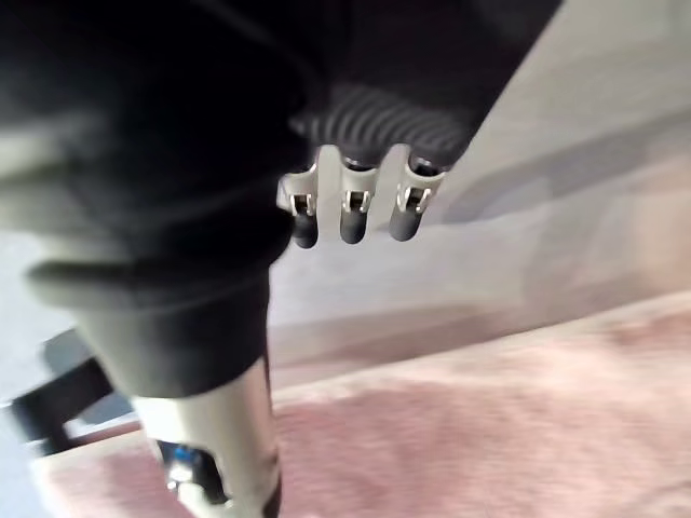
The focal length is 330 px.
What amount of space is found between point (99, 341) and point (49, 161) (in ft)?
0.10

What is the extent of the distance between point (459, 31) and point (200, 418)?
8.5 cm

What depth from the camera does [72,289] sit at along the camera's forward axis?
51 millimetres

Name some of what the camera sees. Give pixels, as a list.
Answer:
- towel (518, 433)

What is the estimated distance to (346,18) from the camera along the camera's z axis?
0.153ft

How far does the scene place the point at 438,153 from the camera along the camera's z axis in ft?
0.28

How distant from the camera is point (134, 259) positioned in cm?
5.0

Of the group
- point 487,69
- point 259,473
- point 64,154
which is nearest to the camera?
point 64,154

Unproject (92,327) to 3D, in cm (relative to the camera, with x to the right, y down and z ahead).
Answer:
(-4.0, 0.9, 5.3)

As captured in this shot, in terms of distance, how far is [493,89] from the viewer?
6.7 cm

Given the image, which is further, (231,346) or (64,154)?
(231,346)

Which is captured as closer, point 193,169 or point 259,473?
point 193,169

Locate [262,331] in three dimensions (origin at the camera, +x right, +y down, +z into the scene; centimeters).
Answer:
(-1.6, 1.3, 7.2)

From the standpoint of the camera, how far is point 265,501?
3.59 inches

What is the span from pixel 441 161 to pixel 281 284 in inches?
5.16

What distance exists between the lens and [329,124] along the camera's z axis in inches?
2.67

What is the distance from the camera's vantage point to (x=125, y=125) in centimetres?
4.1
